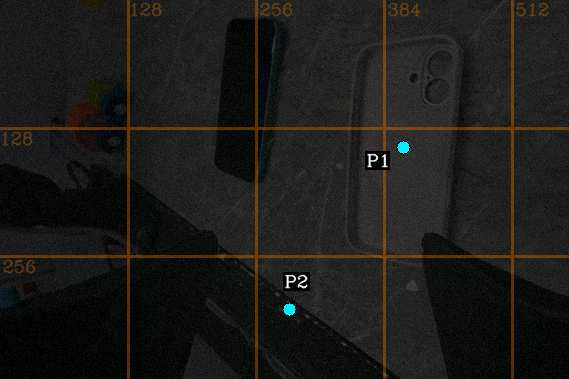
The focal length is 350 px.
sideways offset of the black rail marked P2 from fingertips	Left by 3.4 centimeters.
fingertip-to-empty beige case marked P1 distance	12.7 centimeters.
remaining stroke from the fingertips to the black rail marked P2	4.8 centimeters.
